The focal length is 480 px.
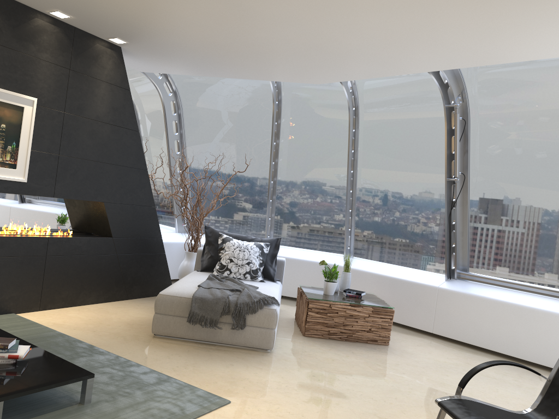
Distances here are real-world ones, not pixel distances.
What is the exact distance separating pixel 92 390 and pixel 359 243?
5018 mm

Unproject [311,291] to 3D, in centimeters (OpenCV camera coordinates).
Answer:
(38, 96, 570)

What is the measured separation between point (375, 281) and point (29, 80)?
4722 mm

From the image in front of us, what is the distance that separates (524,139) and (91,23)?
4746mm

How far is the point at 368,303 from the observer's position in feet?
17.5

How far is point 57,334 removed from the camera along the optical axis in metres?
4.20

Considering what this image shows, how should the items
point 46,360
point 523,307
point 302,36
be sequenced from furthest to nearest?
1. point 523,307
2. point 302,36
3. point 46,360

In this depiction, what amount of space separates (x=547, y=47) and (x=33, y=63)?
4523 mm

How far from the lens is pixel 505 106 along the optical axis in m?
5.49

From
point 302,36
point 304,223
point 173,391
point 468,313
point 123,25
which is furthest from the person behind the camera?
point 304,223

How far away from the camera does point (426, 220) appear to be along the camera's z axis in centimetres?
649

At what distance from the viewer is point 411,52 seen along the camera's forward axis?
440 cm

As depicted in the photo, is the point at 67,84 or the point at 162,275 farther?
the point at 162,275

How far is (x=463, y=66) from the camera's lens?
15.1ft

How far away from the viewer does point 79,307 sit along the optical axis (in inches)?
206

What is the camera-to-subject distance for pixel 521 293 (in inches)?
219

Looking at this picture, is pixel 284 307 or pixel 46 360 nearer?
pixel 46 360

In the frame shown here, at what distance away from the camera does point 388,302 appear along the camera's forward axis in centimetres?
641

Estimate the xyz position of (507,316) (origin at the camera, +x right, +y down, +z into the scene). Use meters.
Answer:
(2.53, 1.19, 5.38)

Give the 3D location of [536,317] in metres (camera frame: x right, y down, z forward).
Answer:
(2.75, 1.15, 5.17)

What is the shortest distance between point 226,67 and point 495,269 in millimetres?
4074

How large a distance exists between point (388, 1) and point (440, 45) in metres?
0.92

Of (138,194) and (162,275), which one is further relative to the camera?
(162,275)
